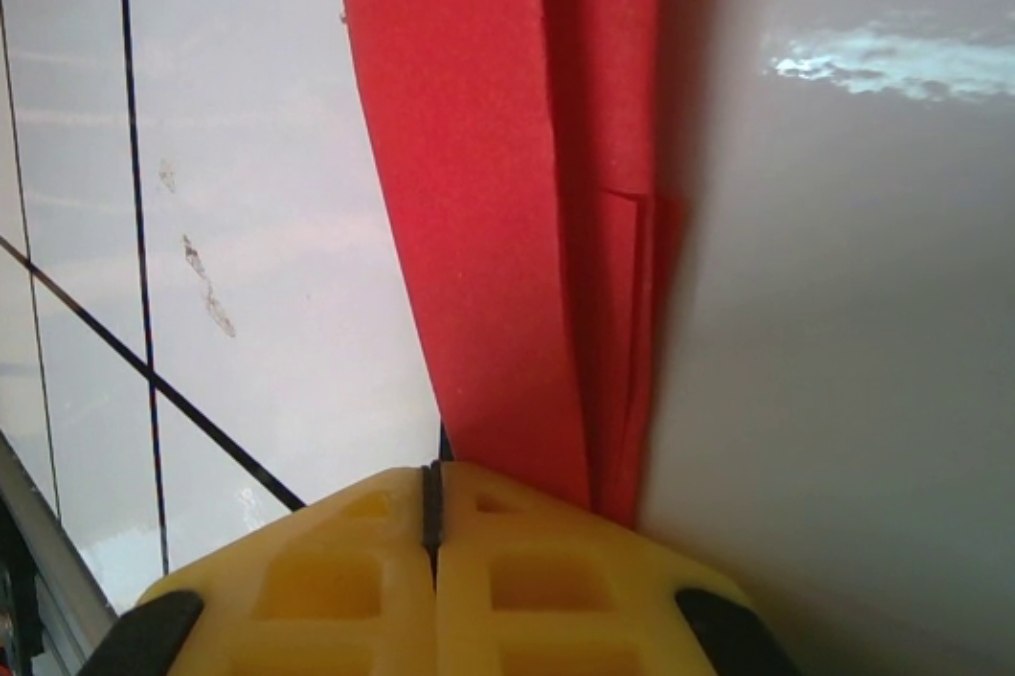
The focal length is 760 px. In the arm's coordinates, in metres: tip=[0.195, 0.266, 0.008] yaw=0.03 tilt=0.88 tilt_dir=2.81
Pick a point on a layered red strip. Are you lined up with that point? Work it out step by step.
Layered red strip: at (479, 52)
Spot straight below the gripper: (465, 497)
Offset right in the image ≈ 0.009 m
Offset up in the image ≈ 0.054 m
Image right, in the arm's axes = (cos(yaw), sin(yaw)) = (cos(0.03), sin(0.03)) = (1.000, 0.030)
Image up, in the arm's axes = (-sin(yaw), cos(yaw)) = (-0.030, 1.000)
Move = offset right × image right + offset up × image up = 0.009 × (1.000, 0.030) + 0.054 × (-0.030, 1.000) = (0.007, 0.054) m
Target = tip + move = (0.195, 0.266) + (0.007, 0.054) = (0.202, 0.320) m
Length of the move = √(0.007² + 0.054²) = 0.054 m
Lined up (within 0.02 m)? 0.054 ≥ 0.02, so no
